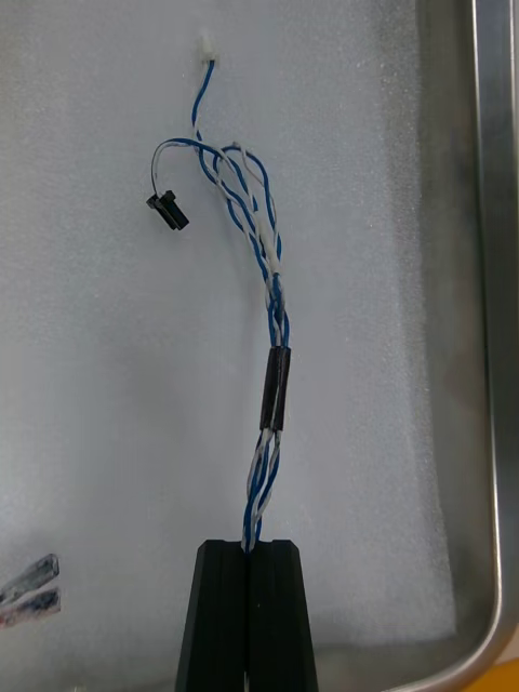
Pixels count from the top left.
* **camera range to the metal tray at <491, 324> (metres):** 0.120
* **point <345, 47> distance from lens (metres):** 0.121
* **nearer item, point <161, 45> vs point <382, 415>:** point <161, 45>
